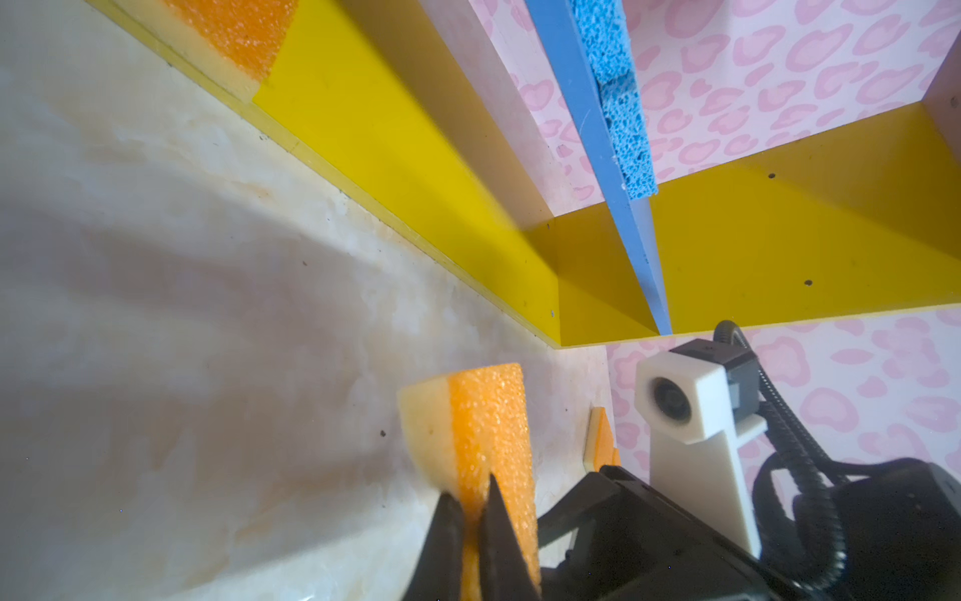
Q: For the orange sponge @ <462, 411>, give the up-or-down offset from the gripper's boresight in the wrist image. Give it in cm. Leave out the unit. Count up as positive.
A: 2.7
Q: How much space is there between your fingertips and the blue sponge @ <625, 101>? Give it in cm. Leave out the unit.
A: 15.5
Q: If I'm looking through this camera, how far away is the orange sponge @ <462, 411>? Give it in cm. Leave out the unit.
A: 8.4
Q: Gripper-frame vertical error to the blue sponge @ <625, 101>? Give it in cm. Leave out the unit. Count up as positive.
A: 9.4
